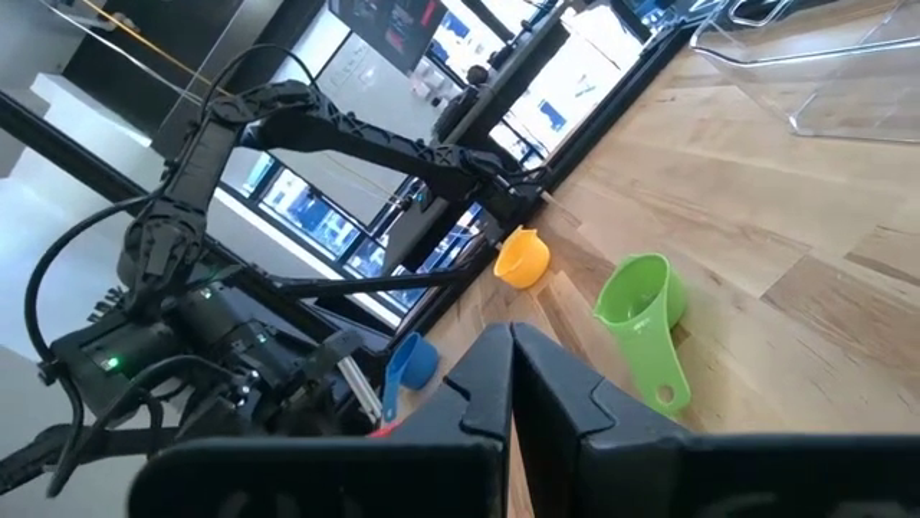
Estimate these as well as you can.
**Question:** Would you say the green measuring cup at (x=637, y=294) is left or right of the gripper? Answer in a sentence.
**Answer:** That's right.

**Question:** What's the distance to the green measuring cup at (x=637, y=294) from the camera position? Answer in a sentence.
**Answer:** I'd estimate 14.7 inches.

